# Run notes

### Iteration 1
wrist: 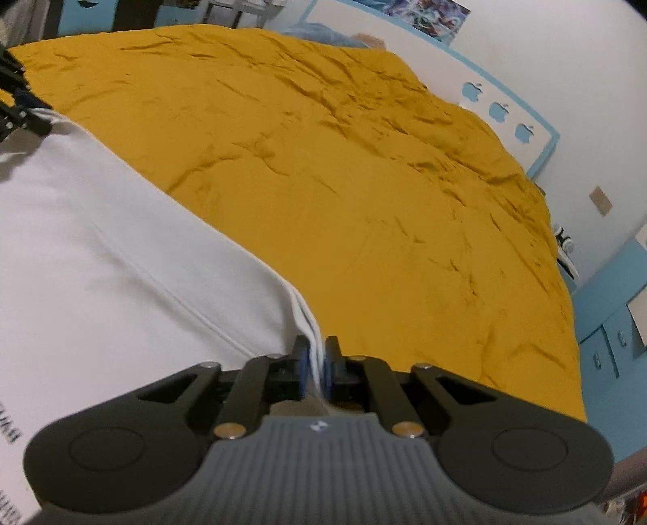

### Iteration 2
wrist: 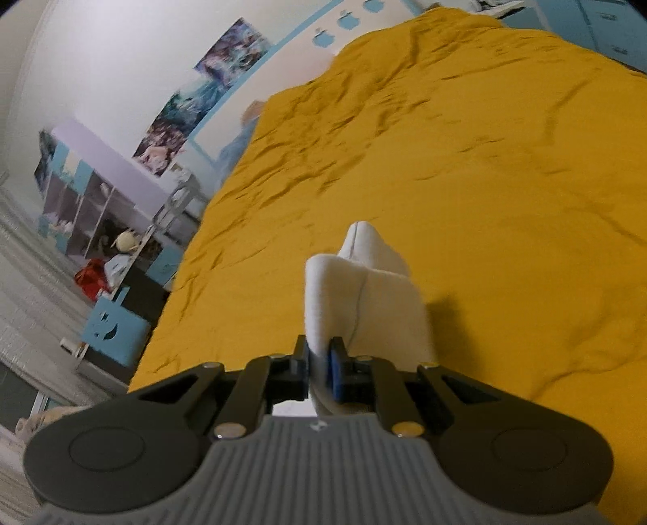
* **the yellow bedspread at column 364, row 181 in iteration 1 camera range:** 40.0 cm.

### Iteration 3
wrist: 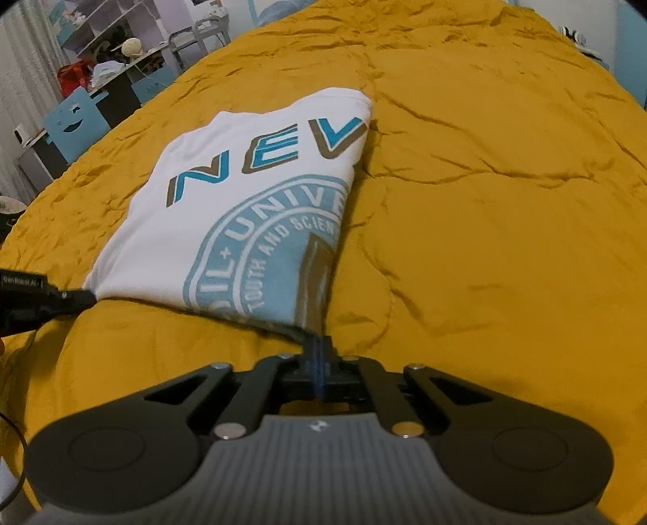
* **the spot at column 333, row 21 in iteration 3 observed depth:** 92.7 cm.
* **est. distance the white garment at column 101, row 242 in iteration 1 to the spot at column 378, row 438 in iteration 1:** 17.6 cm.
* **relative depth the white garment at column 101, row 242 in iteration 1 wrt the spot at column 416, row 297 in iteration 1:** -12.9 cm.
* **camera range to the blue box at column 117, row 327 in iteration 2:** 169.9 cm.
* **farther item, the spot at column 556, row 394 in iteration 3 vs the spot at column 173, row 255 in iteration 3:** The spot at column 173, row 255 in iteration 3.
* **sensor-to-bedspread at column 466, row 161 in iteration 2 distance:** 36.7 cm.
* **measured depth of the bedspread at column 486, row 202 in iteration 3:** 20.8 cm.
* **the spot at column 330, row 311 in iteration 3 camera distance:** 19.3 cm.
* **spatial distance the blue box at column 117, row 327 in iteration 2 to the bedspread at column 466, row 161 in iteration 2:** 214.4 cm.
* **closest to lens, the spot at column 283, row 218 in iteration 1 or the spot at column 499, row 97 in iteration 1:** The spot at column 283, row 218 in iteration 1.
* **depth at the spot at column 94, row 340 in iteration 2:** 159.3 cm.
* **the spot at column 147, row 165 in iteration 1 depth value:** 24.0 cm.
